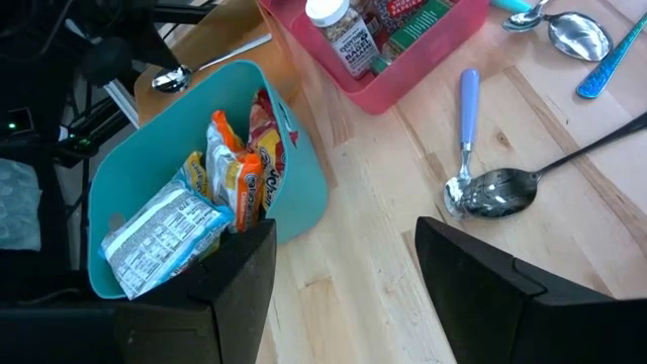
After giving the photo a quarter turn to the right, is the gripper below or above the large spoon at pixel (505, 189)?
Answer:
above
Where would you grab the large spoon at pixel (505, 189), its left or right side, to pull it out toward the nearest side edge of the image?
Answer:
right
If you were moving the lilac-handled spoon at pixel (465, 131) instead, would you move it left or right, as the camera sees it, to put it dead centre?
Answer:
left
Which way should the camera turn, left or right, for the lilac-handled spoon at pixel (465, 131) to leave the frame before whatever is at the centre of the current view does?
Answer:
left
